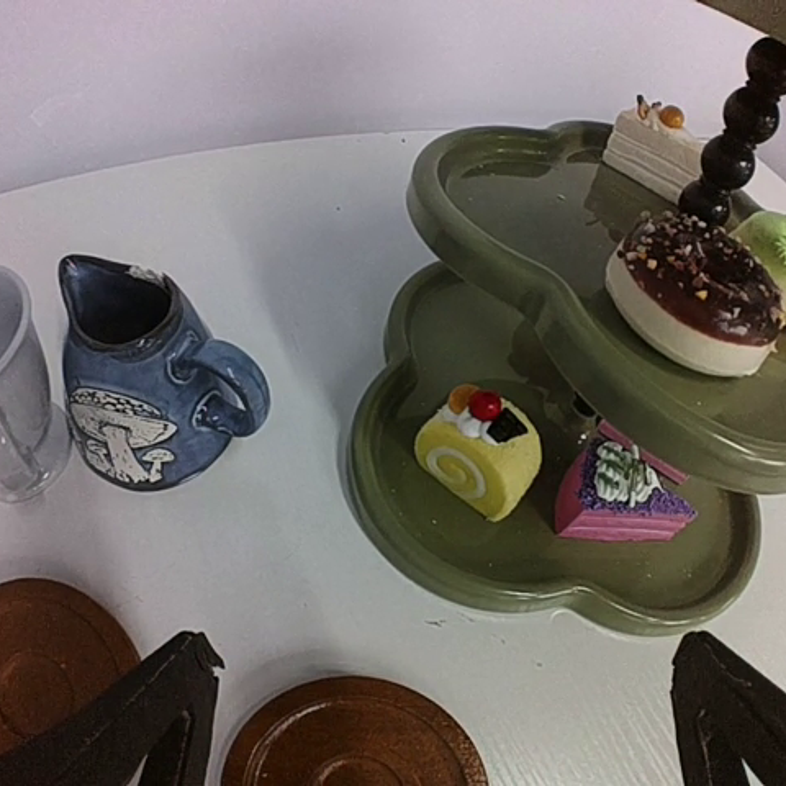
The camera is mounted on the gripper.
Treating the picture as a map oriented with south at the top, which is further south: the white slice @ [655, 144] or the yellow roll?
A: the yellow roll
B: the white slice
B
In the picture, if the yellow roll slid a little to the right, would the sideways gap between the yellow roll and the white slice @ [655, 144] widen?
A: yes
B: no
B
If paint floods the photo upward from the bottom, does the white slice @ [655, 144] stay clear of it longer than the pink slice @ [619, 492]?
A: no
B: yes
B
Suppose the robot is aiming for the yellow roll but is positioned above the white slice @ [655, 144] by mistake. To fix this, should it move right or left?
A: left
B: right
A
